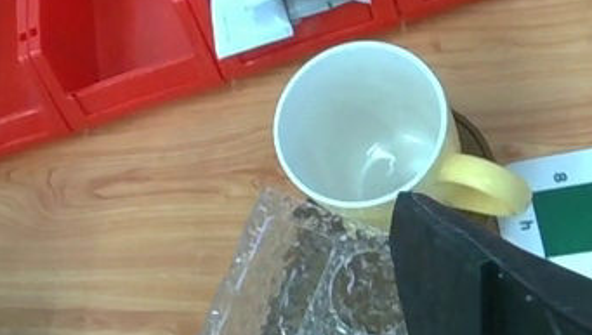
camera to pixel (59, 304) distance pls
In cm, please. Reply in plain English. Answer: The camera is separated from pixel (59, 304) by 52 cm.
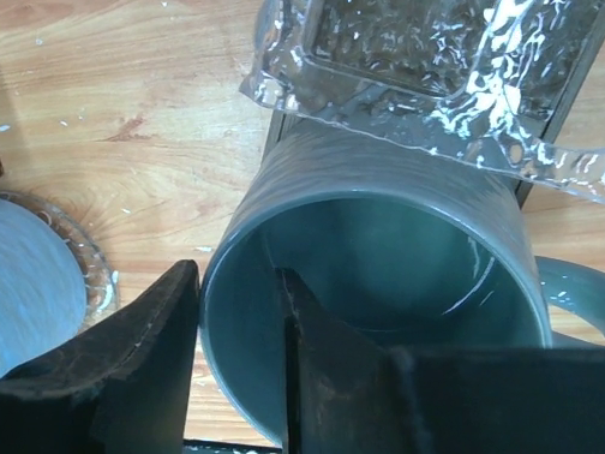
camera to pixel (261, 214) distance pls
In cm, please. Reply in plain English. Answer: The camera is separated from pixel (261, 214) by 13 cm.
